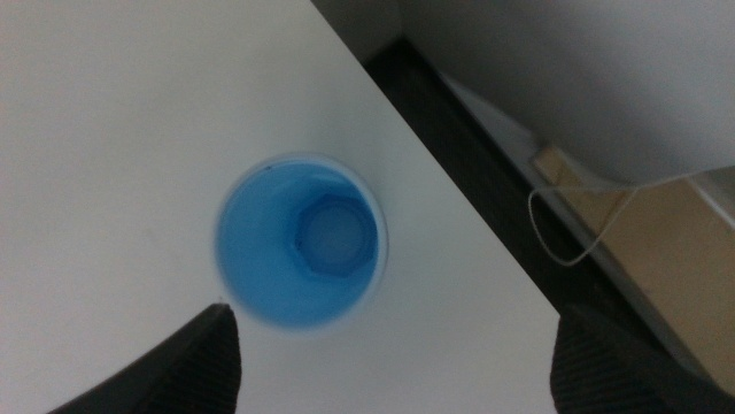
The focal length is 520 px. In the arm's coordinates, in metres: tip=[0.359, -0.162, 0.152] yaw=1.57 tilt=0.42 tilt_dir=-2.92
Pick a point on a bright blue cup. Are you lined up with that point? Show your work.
Bright blue cup: at (301, 244)
Where the gripper would land: (408, 289)
Error right in the image ~ -0.055 m
Error up in the image ~ 0.023 m
Image right, in the arm's axes = (cos(yaw), sin(yaw)) = (cos(1.57), sin(1.57)) = (0.001, 1.000)
Image up, in the arm's axes = (-sin(yaw), cos(yaw)) = (-1.000, 0.001)
Move = error right * image right + error up * image up = -0.055 * (0.001, 1.000) + 0.023 * (-1.000, 0.001) = (-0.023, -0.055) m
Goal = tip + move = (0.359, -0.162) + (-0.023, -0.055) = (0.336, -0.217) m
Length of the move = sqrt((-0.023)**2 + (-0.055)**2) = 0.060 m
Lined up (within 0.02 m)? 0.060 >= 0.02, so no
